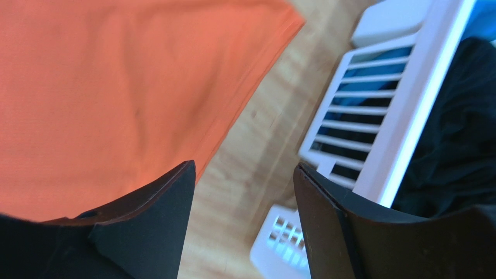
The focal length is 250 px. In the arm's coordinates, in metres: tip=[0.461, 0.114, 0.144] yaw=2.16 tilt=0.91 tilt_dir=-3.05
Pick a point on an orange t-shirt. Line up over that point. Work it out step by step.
Orange t-shirt: at (131, 74)
Going straight down, the gripper lands at: (181, 144)
Offset right in the picture ≈ -0.043 m
Offset up in the picture ≈ 0.067 m
Picture right, in the arm's axes = (cos(yaw), sin(yaw)) = (cos(2.16), sin(2.16)) = (-0.556, 0.831)
Picture up, in the arm's axes = (-sin(yaw), cos(yaw)) = (-0.831, -0.556)
Move = offset right × picture right + offset up × picture up = -0.043 × (-0.556, 0.831) + 0.067 × (-0.831, -0.556) = (-0.032, -0.073) m
Goal = tip + move = (0.461, 0.114) + (-0.032, -0.073) = (0.429, 0.041) m
Length of the move = √((-0.032)² + (-0.073)²) = 0.080 m
Lined up before moving (within 0.02 m)? 0.080 ≥ 0.02, so no
